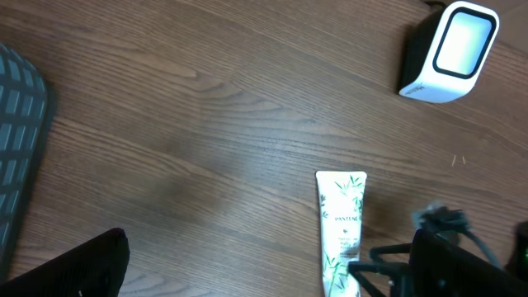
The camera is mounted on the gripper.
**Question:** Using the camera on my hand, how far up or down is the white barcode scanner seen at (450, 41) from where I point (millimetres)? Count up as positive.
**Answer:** +45

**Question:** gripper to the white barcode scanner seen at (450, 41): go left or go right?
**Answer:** right

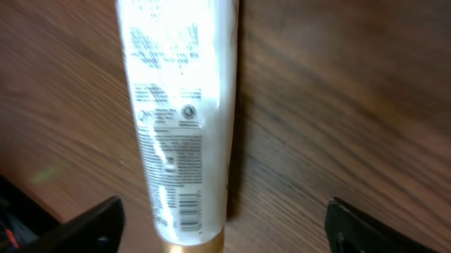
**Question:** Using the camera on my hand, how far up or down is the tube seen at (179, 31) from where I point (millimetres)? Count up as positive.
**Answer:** +67

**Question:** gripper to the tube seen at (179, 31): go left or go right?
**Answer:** left

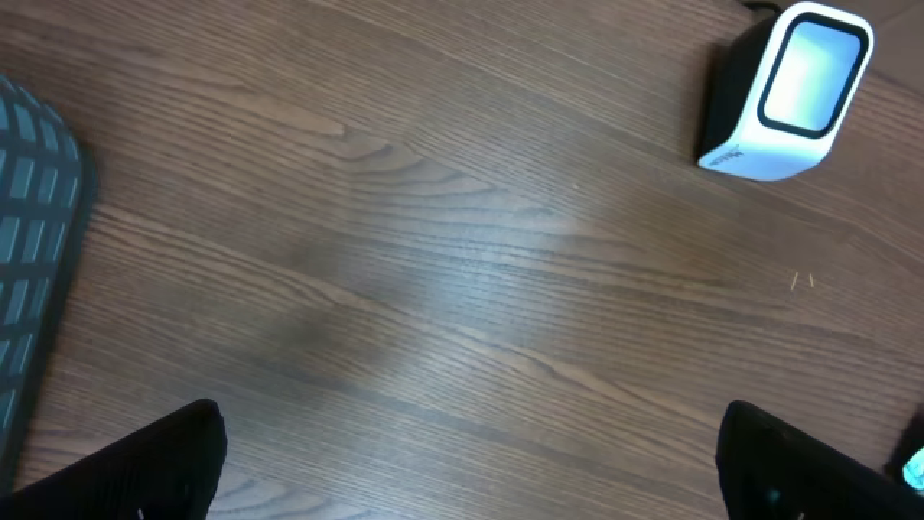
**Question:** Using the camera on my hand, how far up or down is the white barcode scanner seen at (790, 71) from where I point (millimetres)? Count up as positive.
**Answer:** +46

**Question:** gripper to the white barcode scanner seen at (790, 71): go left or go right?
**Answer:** right

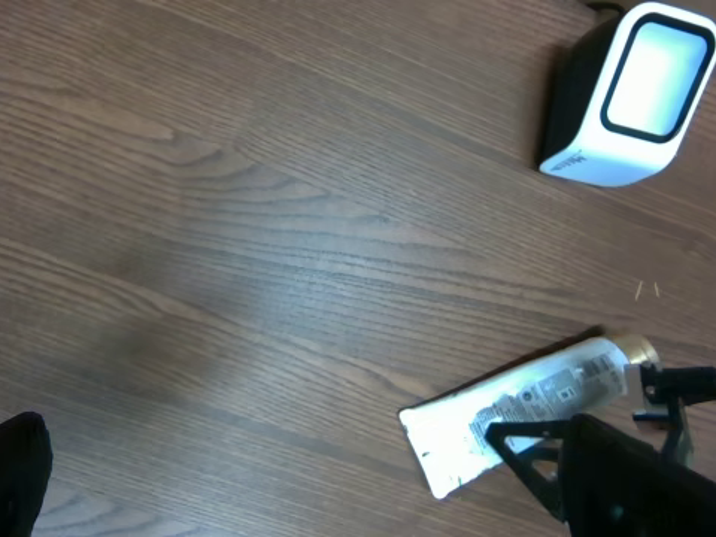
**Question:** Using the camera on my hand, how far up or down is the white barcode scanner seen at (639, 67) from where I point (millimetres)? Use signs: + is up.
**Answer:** +50

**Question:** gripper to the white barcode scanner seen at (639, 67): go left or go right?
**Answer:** right

